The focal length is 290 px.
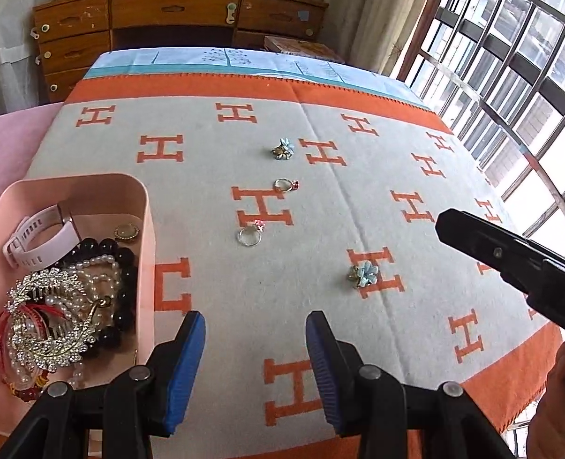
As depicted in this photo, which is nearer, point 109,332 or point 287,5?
point 109,332

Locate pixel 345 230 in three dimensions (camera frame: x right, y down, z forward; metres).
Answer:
(0.057, 0.001, 0.255)

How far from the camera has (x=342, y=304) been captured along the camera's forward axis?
0.690ft

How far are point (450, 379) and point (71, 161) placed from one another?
16.09 inches

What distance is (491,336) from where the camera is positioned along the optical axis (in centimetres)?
22.6

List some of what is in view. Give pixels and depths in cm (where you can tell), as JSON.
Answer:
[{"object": "silver ring", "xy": [249, 237]}, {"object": "red stone", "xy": [285, 185], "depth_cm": 26.9}, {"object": "white watch", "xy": [39, 237], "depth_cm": 17.1}, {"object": "barred window", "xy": [546, 62]}, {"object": "wooden desk", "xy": [180, 24], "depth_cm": 85.0}, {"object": "rhinestone brooch", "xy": [48, 320], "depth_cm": 13.2}]

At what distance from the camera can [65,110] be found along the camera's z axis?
10.67 inches

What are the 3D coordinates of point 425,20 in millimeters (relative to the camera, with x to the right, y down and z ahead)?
(525, -732, 721)

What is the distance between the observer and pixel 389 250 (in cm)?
25.5

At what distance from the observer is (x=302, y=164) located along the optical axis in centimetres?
29.5

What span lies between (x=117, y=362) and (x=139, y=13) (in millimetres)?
1175

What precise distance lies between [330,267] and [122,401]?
0.617 feet

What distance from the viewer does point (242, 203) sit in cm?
24.4

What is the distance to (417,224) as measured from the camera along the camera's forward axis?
28.7 cm

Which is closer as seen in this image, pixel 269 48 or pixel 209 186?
pixel 209 186

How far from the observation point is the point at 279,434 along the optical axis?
0.477 feet

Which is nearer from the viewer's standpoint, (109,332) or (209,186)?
(109,332)

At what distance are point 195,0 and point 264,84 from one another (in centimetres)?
80.4
